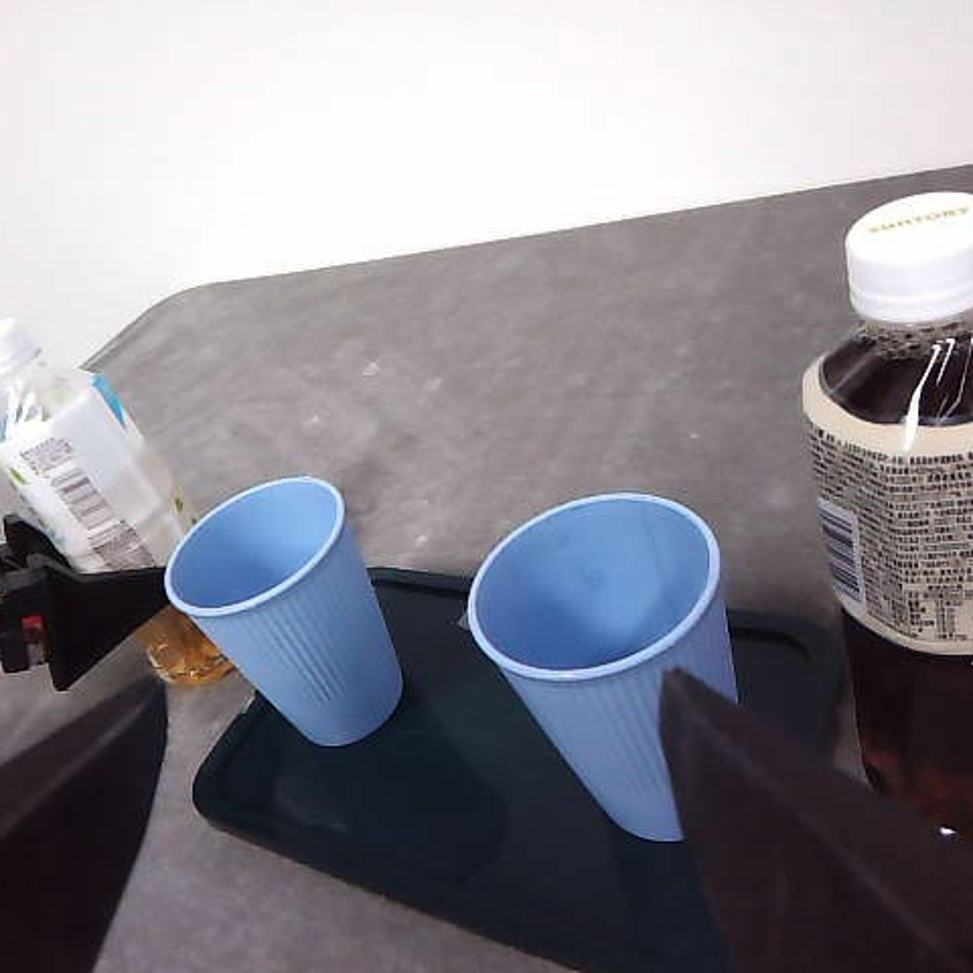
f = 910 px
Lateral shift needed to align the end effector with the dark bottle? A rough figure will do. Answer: 11 cm to the right
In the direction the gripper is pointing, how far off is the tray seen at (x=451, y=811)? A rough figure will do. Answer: ~19 cm
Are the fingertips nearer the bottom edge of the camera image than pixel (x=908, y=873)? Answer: no
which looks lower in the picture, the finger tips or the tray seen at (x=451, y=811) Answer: the tray seen at (x=451, y=811)
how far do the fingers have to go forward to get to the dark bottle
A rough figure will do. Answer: ~9 cm
